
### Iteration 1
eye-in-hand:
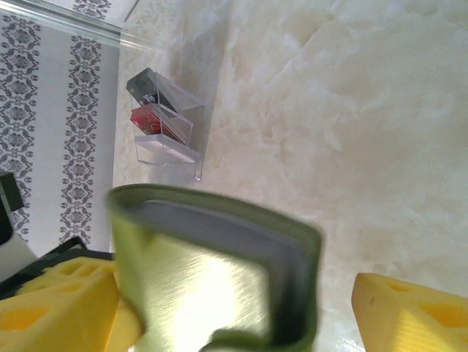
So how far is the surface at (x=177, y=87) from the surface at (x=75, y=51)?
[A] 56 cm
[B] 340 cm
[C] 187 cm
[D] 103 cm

A

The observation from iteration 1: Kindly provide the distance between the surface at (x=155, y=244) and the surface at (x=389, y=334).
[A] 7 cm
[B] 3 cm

A


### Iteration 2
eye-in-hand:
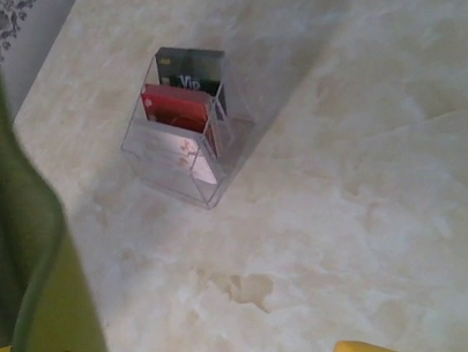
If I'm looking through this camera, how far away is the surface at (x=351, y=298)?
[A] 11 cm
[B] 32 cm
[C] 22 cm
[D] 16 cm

B


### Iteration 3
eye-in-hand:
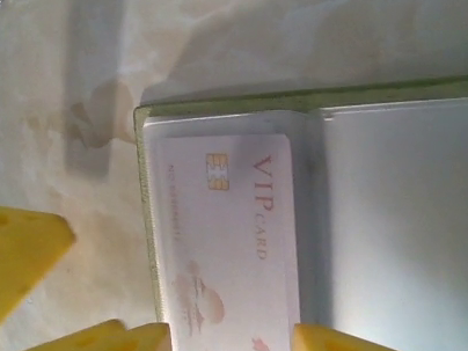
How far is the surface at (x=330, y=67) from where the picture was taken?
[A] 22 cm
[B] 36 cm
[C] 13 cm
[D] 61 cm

C

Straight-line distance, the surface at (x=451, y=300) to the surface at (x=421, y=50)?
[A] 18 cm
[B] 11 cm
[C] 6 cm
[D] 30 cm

C

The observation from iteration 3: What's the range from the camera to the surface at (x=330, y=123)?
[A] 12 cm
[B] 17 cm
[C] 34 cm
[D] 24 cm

A


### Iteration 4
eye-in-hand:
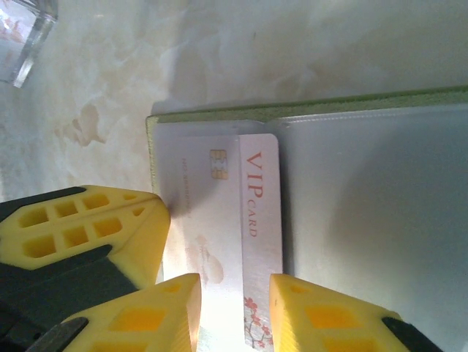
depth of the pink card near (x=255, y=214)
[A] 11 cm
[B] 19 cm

A

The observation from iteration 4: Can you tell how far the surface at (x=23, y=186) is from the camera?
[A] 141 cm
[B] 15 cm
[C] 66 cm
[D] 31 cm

D


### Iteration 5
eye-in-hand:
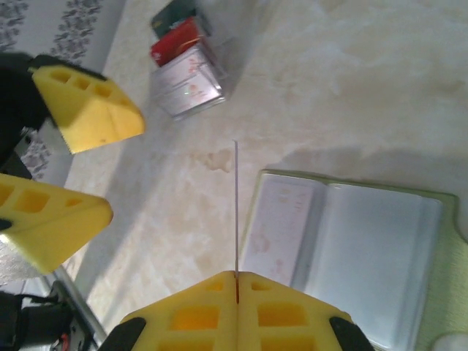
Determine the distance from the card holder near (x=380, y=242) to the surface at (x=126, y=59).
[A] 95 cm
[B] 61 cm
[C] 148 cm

B

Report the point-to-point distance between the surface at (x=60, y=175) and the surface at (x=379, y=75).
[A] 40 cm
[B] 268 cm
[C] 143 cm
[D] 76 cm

D


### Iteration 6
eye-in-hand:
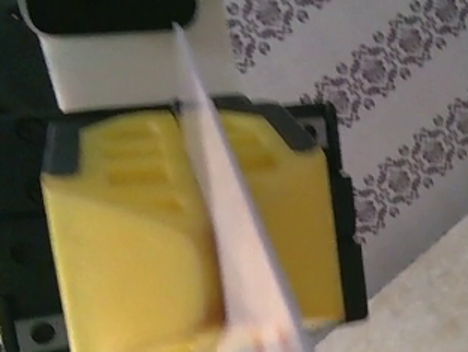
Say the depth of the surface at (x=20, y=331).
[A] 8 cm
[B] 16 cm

B

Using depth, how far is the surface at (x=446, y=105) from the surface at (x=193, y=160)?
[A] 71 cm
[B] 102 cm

A

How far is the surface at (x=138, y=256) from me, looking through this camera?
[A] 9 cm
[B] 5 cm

A

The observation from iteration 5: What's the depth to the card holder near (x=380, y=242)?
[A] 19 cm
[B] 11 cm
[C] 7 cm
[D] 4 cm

A

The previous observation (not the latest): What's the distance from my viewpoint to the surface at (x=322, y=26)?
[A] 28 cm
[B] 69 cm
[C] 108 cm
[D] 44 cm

A

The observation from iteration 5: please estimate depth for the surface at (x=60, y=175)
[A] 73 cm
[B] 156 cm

A

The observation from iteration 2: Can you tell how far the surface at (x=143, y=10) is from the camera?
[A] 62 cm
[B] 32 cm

A

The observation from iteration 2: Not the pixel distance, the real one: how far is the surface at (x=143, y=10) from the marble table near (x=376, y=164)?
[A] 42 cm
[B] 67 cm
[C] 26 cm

A

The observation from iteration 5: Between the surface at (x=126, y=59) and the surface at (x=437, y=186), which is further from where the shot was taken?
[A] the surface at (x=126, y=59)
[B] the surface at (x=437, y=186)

A

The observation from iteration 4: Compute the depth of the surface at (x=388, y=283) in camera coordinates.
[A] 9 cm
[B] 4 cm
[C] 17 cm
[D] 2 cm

A

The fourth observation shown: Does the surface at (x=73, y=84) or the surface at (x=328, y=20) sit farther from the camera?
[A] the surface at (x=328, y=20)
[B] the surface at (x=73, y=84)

B

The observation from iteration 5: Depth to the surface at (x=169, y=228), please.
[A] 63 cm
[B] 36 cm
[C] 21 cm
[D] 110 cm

B

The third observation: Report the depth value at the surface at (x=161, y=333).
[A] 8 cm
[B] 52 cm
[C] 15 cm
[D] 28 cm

A

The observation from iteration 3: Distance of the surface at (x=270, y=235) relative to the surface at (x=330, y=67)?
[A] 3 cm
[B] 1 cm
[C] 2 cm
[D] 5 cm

D

